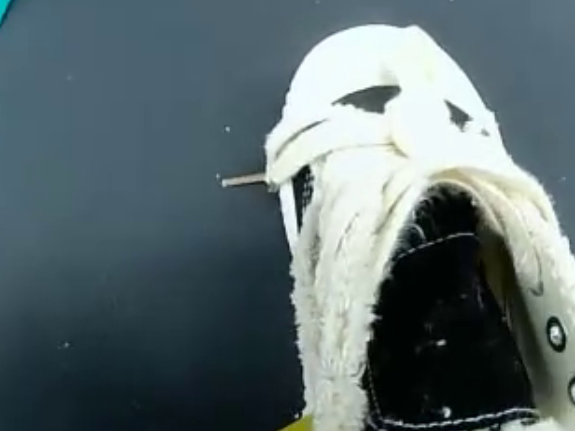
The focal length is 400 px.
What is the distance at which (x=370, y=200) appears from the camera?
3.69 inches

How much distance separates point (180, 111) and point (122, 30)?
0.269 feet

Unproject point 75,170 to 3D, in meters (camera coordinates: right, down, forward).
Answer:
(-0.114, -0.027, 0.189)

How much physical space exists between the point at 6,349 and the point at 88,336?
60 millimetres

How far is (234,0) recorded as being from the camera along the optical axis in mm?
214

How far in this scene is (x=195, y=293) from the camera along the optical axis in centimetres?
17.1

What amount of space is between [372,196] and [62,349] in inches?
6.56

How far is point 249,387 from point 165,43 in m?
0.19

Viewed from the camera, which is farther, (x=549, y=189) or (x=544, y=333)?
(x=549, y=189)

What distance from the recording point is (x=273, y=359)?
16.2 centimetres

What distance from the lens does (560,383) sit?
0.08m

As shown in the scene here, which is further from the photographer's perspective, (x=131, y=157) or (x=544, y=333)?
(x=131, y=157)

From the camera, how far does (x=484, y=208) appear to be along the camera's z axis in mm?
97

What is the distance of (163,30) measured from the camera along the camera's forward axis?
0.690 feet

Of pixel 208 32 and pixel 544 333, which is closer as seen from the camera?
pixel 544 333

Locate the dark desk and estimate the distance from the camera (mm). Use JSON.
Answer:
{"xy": [56, 303], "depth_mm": 172}

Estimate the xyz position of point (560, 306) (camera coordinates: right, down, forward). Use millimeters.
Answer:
(66, 20, 77)

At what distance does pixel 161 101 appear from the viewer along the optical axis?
0.20 metres

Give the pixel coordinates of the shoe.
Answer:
(447, 284)
